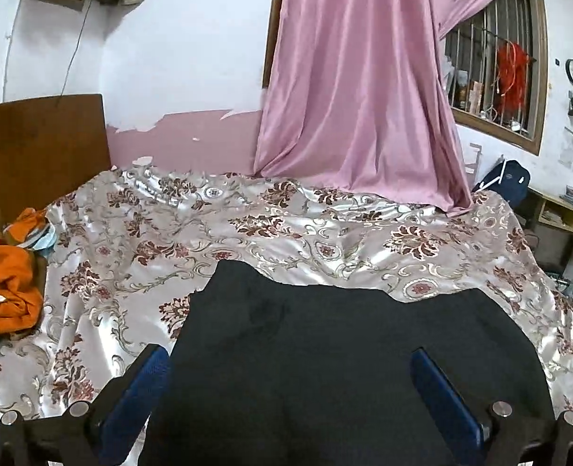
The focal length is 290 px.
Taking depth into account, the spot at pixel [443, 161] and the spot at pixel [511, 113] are 716 millimetres apart.
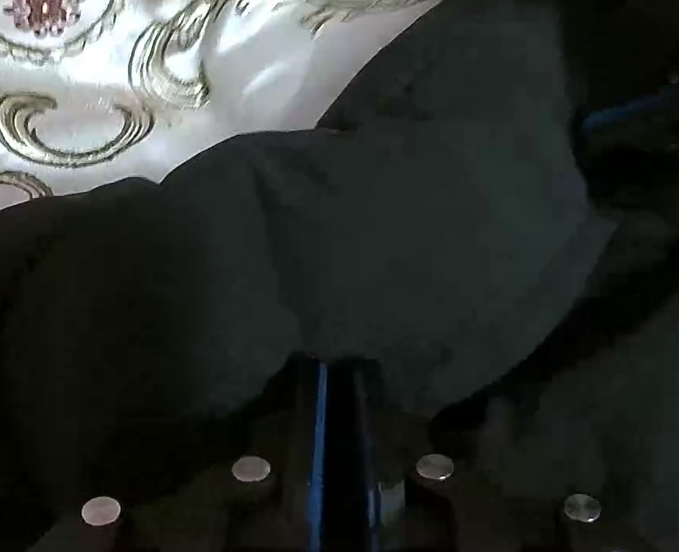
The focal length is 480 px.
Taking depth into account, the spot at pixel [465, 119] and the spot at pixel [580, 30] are 86 millimetres apart.
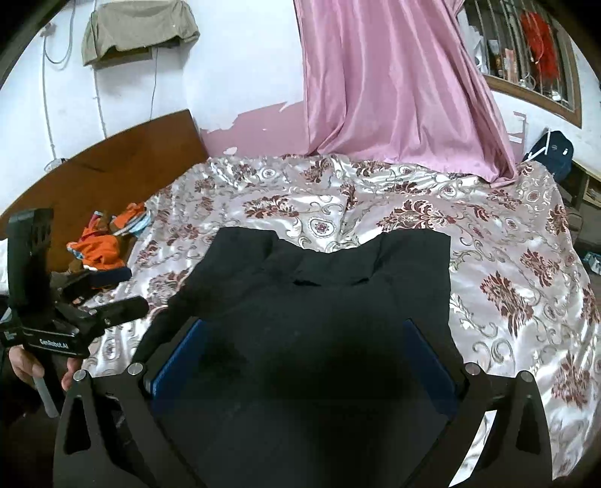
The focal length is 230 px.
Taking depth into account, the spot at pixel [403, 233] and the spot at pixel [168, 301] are 476 millimetres apart.
